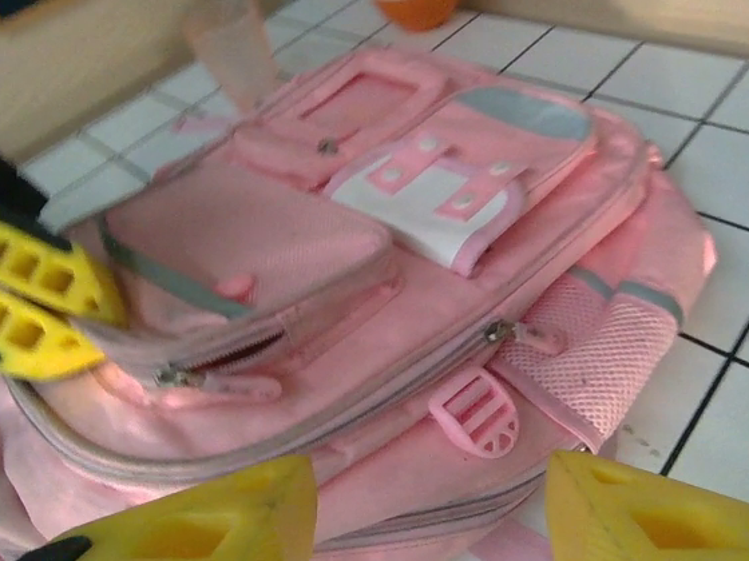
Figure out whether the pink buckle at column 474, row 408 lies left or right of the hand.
right
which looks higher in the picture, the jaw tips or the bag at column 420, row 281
the bag at column 420, row 281
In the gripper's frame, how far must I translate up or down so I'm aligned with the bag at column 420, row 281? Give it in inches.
down: 1.7 in
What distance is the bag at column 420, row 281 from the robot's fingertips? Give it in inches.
6.9 in
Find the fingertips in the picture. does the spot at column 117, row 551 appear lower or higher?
lower
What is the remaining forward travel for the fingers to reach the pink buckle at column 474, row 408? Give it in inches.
4.6 in
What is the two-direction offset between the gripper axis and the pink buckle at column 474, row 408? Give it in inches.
right: 0.9 in; down: 3.2 in
